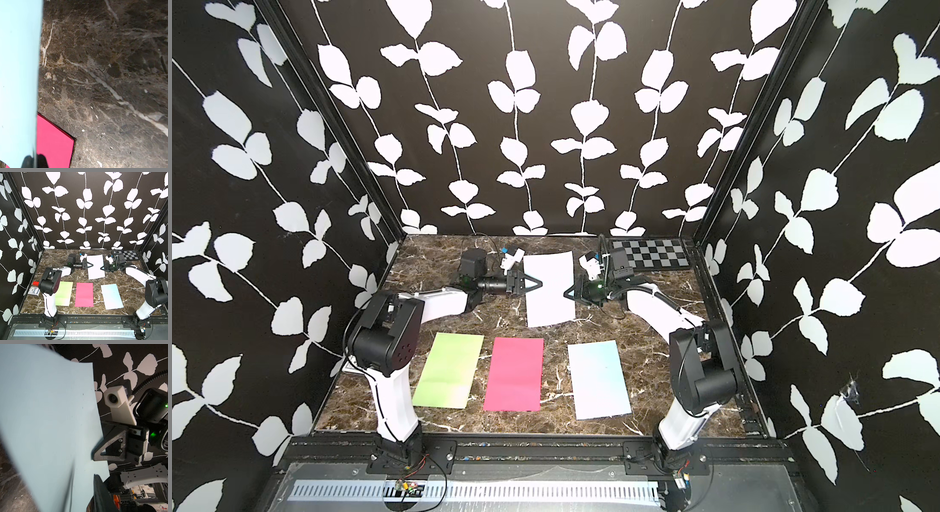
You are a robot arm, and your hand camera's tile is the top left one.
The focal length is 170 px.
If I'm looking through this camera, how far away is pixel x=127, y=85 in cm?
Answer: 22.1 centimetres.
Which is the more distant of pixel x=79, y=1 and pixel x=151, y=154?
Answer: Pixel x=79, y=1.
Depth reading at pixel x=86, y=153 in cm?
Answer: 25.6 centimetres.
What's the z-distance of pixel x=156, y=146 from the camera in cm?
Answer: 21.1 centimetres.
